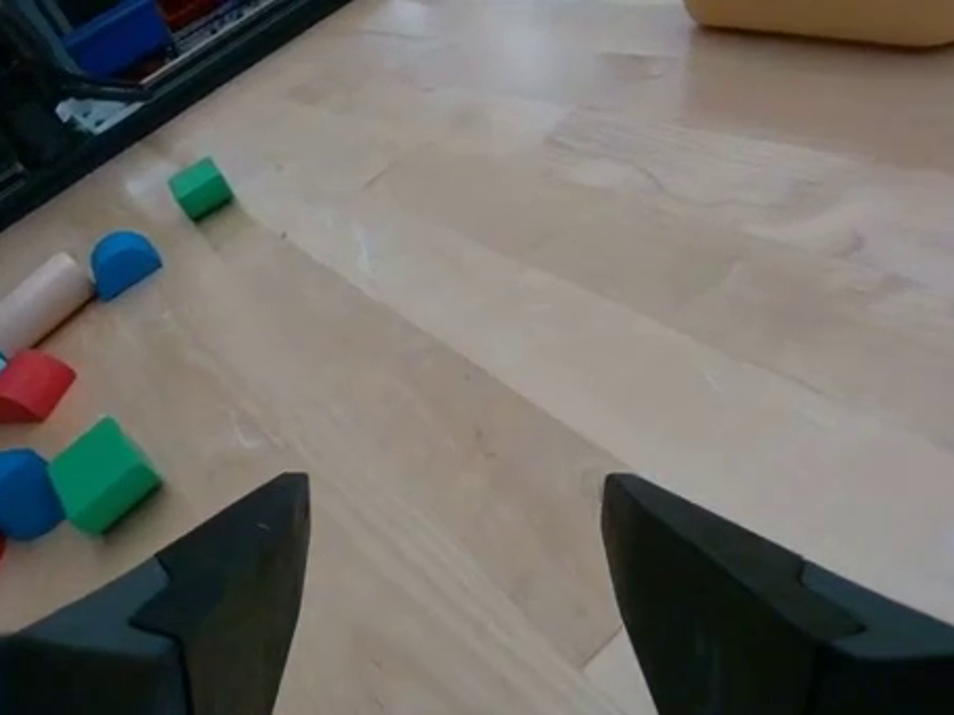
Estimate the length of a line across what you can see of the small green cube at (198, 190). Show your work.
Actual size ≈ 2.9 cm
Opposite edges: (178, 202), (221, 177)
Size in pixels = √((221 − 178)² + (202 − 177)²) = 50 px
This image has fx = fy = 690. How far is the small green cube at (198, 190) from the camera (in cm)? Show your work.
Distance = focal length × actual size / size in pixels = 690 × 2.9 / 50 = 40.0 cm
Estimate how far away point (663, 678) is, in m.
0.087
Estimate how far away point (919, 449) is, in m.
0.155
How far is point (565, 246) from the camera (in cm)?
25.6
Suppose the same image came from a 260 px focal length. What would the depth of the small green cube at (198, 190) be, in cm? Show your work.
Distance = focal length × actual size / size in pixels = 260 × 2.9 / 50 = 15.1 cm
